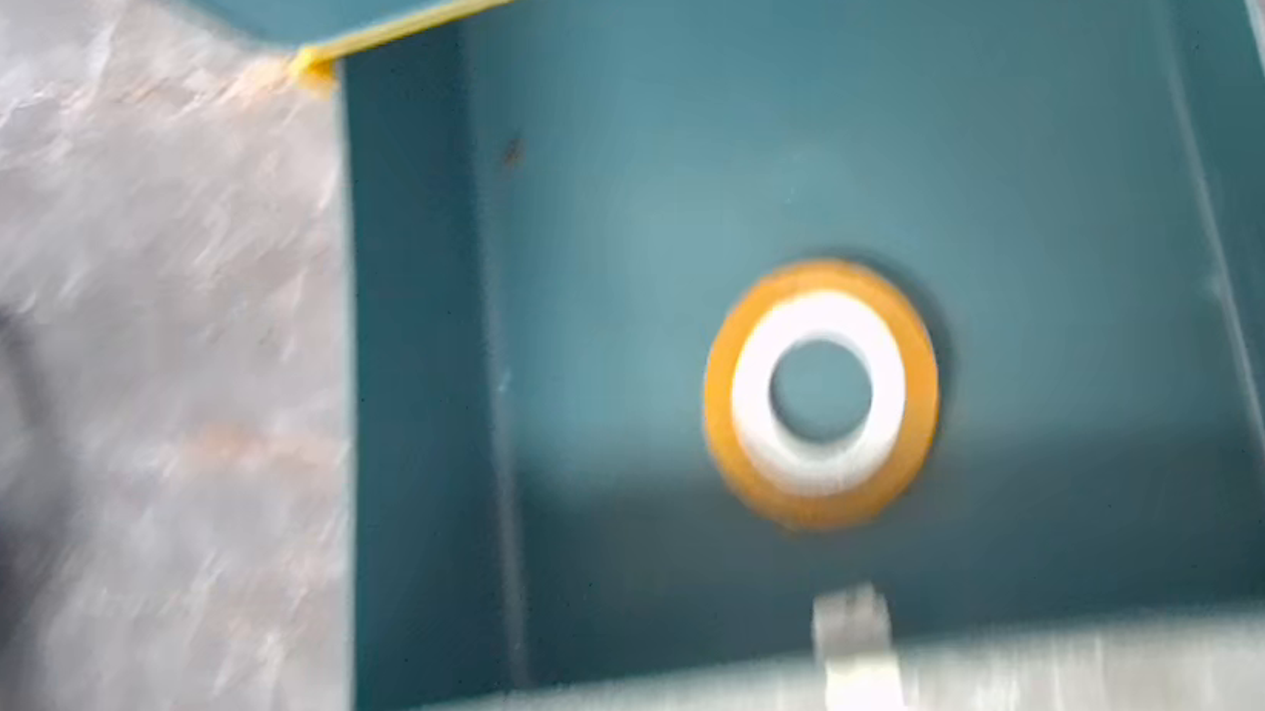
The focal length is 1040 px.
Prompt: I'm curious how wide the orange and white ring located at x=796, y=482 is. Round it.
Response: 2 inches.

